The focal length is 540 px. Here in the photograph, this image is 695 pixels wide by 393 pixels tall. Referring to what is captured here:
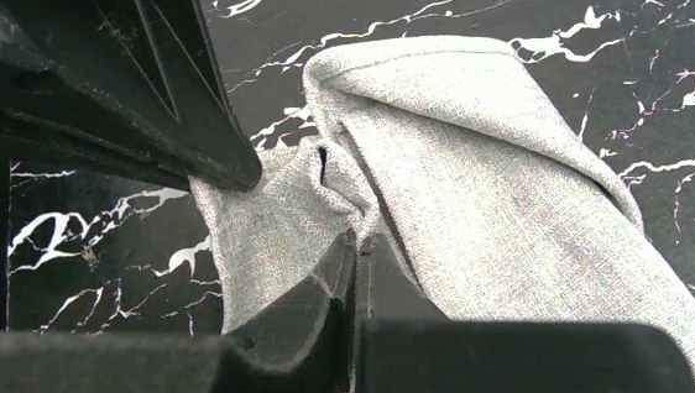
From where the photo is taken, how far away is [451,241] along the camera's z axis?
0.594ft

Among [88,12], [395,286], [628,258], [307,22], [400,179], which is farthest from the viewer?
[307,22]

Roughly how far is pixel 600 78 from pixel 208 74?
0.502ft

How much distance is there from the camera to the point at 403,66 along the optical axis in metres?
0.201

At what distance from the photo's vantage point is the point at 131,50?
14.6cm

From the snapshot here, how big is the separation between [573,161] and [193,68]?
0.416 ft

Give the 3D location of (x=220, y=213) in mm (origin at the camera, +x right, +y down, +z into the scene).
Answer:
(-47, 6, 206)

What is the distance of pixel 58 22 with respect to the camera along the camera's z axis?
130 millimetres

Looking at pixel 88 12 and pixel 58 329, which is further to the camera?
pixel 58 329

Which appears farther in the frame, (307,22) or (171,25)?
(307,22)

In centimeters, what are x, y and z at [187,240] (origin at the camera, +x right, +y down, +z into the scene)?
(-6.4, 1.8, 22.1)

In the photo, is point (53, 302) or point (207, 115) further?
point (53, 302)

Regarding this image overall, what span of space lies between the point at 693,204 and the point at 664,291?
1.64 inches

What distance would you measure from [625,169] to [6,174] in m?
0.278

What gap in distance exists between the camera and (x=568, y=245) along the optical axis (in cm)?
16.9

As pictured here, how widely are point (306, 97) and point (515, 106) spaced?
9.9cm

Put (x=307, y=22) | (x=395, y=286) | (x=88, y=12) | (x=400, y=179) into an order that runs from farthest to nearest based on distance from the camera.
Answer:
(x=307, y=22) → (x=400, y=179) → (x=88, y=12) → (x=395, y=286)

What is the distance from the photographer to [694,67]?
0.203 m

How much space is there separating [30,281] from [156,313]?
0.064 metres

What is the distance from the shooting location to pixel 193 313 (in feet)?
0.671

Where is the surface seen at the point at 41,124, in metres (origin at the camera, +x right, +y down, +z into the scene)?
(-0.074, -0.018, 0.134)

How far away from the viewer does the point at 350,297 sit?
100 mm

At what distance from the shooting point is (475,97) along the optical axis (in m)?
0.187
